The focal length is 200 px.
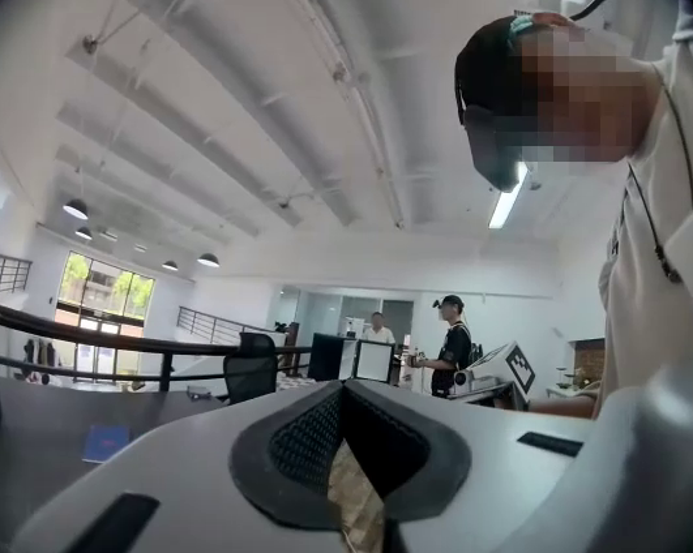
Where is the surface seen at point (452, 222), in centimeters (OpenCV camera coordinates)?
(196.3, -101.8, 337.0)

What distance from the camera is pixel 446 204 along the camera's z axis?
2974 mm

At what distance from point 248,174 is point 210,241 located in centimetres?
366.0

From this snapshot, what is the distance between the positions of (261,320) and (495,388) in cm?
513.5

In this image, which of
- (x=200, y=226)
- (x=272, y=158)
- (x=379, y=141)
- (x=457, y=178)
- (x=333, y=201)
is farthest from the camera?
(x=200, y=226)

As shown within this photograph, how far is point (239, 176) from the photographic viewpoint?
3222mm

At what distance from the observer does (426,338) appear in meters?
3.198

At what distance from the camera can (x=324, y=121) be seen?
6.997 feet

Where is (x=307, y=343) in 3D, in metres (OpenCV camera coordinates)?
(-1.175, 2.022, 5.644)

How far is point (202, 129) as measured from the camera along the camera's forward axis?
7.341 ft

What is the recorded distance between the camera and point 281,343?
3721mm

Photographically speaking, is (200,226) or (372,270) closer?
(372,270)

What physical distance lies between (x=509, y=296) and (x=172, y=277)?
9.591 metres

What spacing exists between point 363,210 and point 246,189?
235.6 cm

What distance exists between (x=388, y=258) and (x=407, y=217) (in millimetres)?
867

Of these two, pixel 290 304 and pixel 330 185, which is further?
pixel 290 304

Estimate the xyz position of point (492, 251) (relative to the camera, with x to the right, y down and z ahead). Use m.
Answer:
(2.546, -0.461, 2.988)

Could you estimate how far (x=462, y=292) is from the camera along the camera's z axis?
3.031 meters

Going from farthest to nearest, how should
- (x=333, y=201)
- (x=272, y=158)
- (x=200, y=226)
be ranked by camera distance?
(x=200, y=226)
(x=333, y=201)
(x=272, y=158)

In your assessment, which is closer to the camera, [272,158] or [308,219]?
[272,158]

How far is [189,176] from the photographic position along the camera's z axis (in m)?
3.230

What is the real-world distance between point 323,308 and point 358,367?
3.954m

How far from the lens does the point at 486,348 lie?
267.5 centimetres
